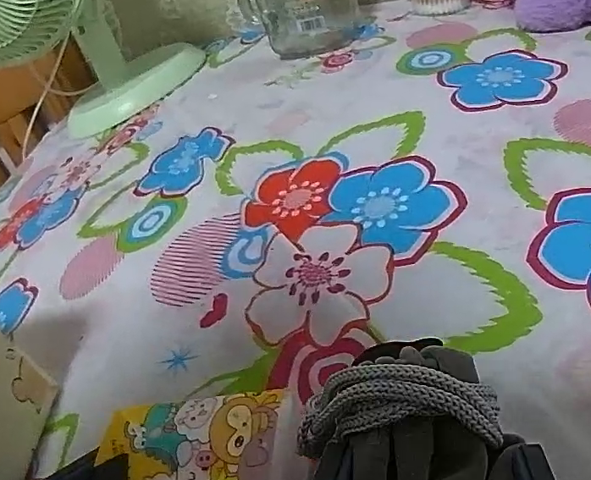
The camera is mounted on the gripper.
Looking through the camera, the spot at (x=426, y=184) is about 25 cm away.
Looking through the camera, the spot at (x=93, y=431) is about 21 cm away.
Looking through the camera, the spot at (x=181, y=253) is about 28 cm away.
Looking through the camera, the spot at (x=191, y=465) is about 15 cm away.
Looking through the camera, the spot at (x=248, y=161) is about 33 cm away.
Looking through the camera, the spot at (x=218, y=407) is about 16 cm away.
